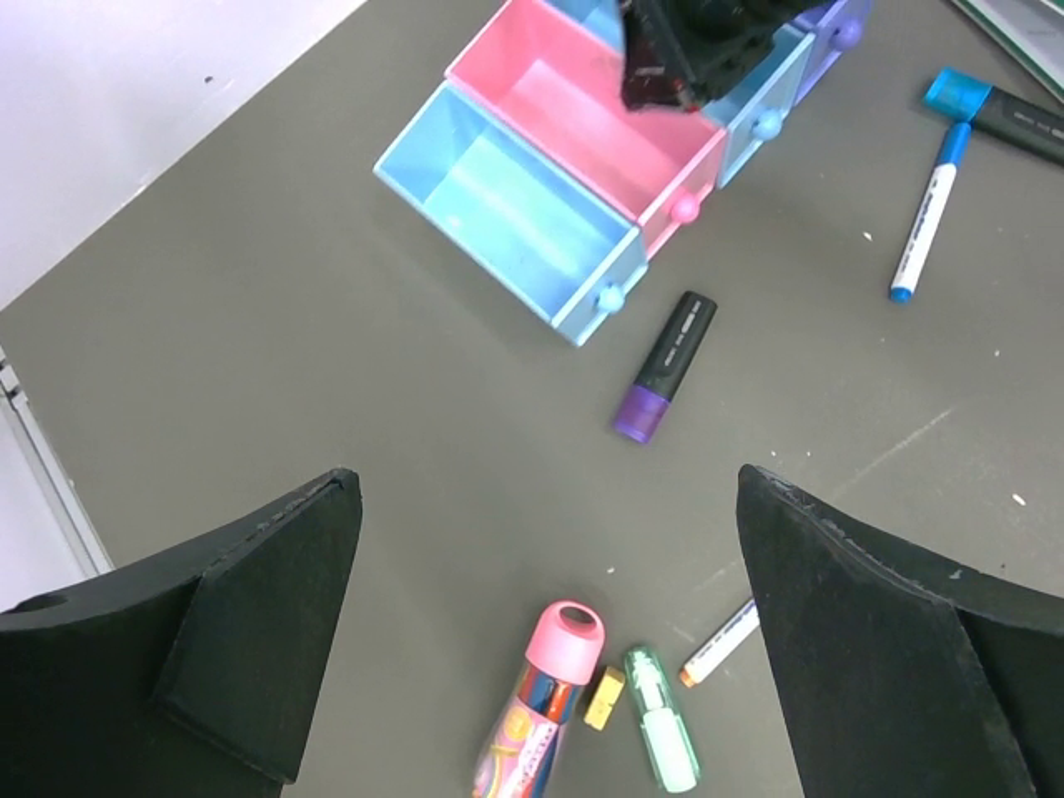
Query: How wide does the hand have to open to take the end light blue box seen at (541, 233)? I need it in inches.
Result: 3.4 in
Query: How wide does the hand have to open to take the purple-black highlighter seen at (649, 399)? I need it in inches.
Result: 1.1 in
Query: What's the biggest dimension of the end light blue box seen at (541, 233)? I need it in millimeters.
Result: Looks like 184 mm.
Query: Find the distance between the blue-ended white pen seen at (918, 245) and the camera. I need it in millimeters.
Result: 410 mm, roughly.
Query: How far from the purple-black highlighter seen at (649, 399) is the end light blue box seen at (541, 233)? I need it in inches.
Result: The distance is about 5.7 in.
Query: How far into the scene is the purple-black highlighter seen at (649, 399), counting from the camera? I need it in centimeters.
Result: 42.2 cm, roughly.
